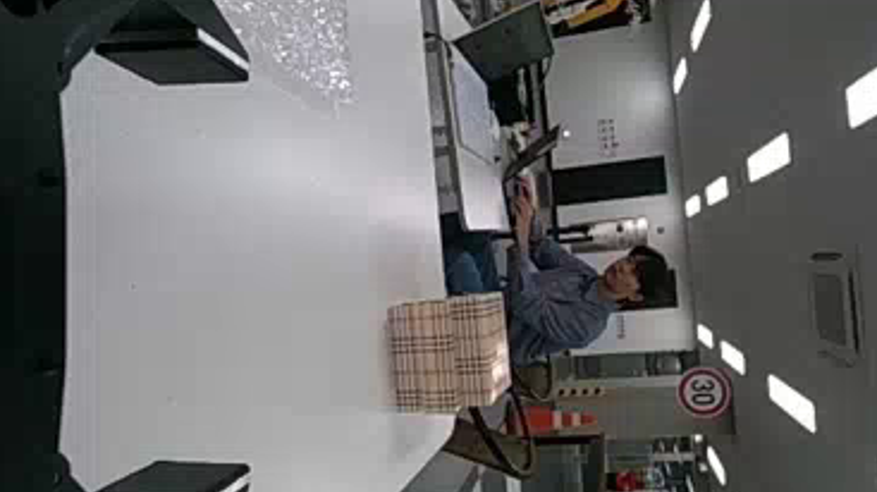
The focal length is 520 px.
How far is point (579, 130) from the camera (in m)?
10.474
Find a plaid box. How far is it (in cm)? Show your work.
Pixel: (448, 333)
Edges: (443, 301), (456, 410)
Span in the image = √((456 − 443)² + (410 − 301)²) = 110 px
True span ≈ 10.0 cm
Distance = focal length × true span ÷ span in the image = 520 × 10.0 ÷ 110 = 47.3 cm
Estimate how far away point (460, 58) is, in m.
1.294
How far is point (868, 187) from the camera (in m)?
3.281
